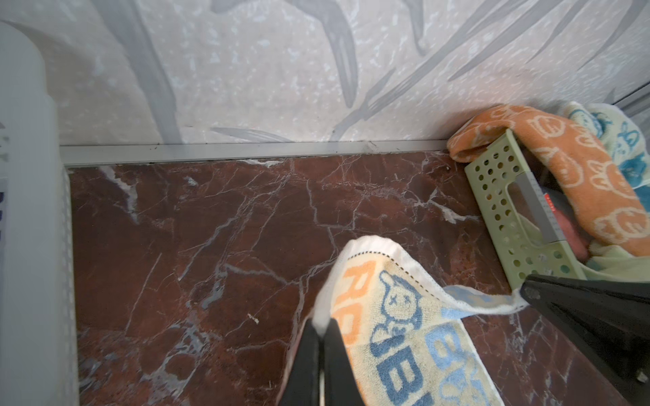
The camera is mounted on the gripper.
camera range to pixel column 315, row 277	9.2 in
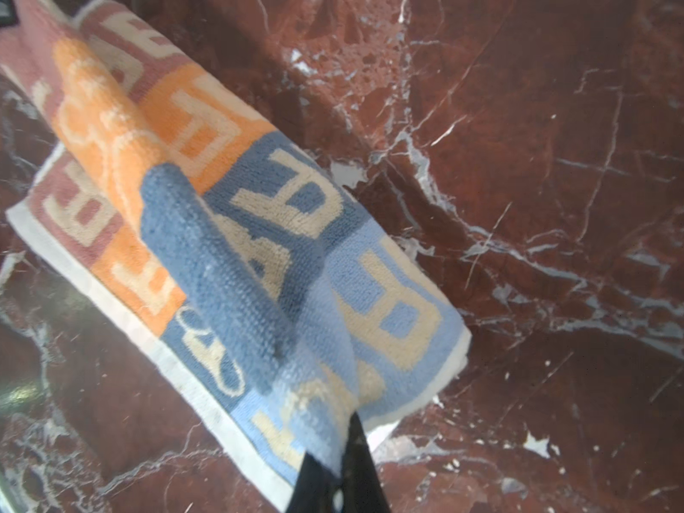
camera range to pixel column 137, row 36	5.9 in
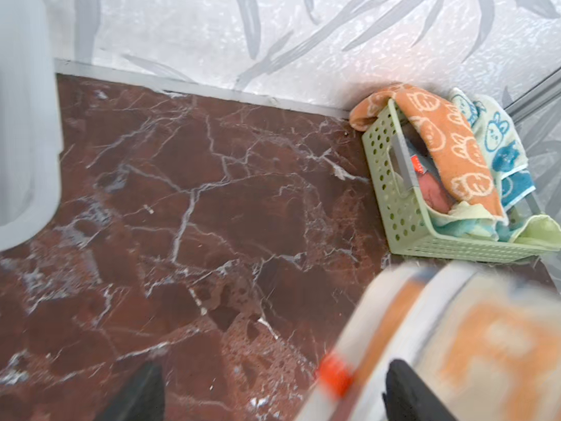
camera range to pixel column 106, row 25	15.0 in
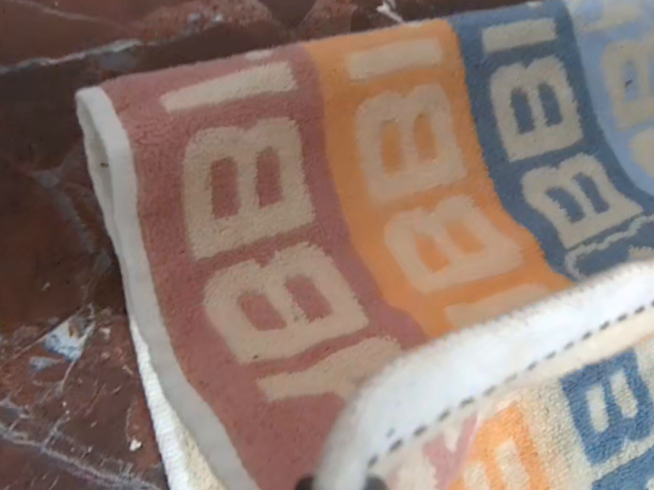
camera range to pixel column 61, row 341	7.5 in
